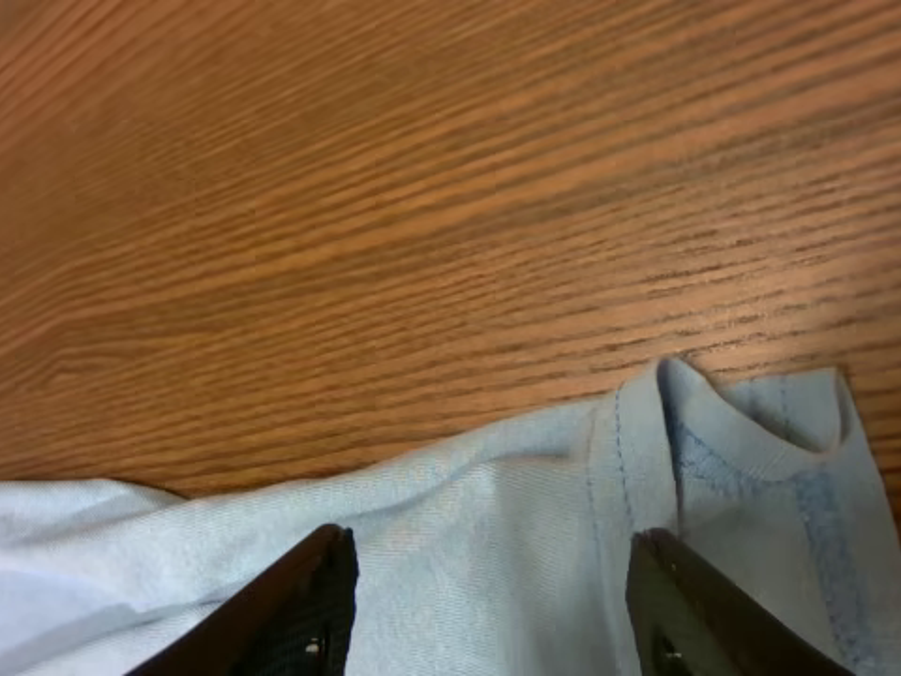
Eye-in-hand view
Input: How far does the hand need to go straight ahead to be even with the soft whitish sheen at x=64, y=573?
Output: Still 8.3 cm.
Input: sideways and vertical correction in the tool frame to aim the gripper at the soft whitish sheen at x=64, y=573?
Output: Aligning the claw with the soft whitish sheen at x=64, y=573 in gripper coordinates takes 14.7 cm left and 9.0 cm down.
